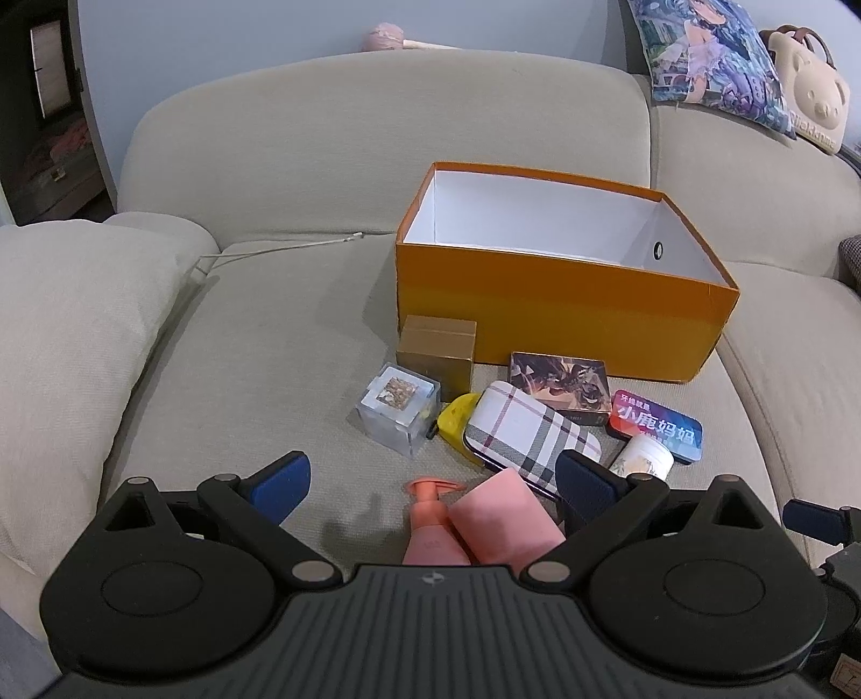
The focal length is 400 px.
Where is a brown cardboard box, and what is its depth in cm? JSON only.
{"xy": [435, 348], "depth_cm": 31.4}
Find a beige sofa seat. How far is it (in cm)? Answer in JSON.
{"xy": [773, 355], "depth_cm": 38.6}
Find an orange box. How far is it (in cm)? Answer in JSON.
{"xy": [572, 265], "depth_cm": 28.3}
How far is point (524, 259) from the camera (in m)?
0.286
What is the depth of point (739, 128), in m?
0.474
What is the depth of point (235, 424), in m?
0.342
